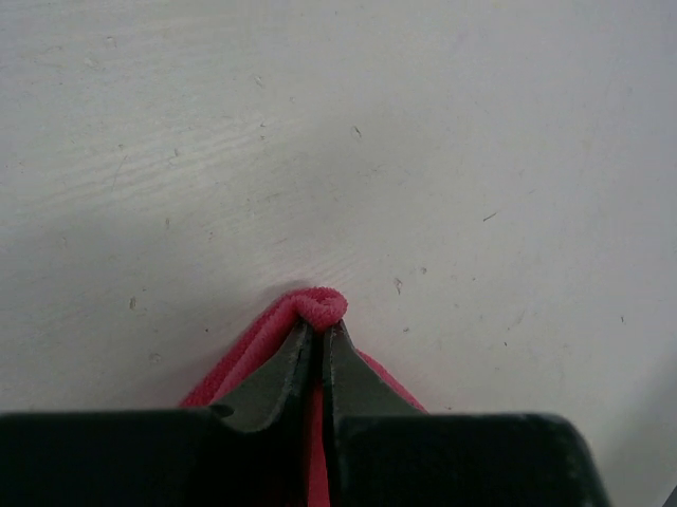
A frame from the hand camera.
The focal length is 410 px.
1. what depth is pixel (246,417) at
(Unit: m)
0.068 m
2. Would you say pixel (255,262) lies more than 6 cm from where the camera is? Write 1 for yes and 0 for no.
1
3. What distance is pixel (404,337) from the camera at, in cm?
17.9 cm
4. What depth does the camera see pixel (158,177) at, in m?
0.128 m
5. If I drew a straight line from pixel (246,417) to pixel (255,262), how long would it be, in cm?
8.2 cm
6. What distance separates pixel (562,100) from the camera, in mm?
226 mm
